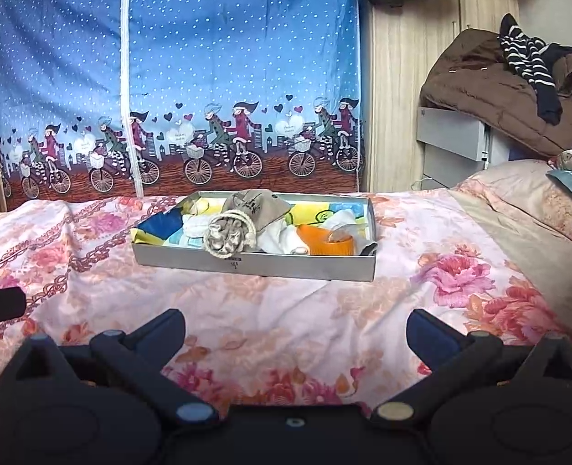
- What depth does the camera see the surface at (x=162, y=15) at? In inches, please. Just the number.
= 35
- Camera distance of the surface at (x=397, y=164)? In inches, please. Just the number.
= 45
- Would the surface at (x=228, y=10) be farther from the viewpoint than the surface at (x=380, y=177)?
= Nope.
- What depth does the camera see the surface at (x=221, y=184) at? In inches, please. Just the number.
= 41
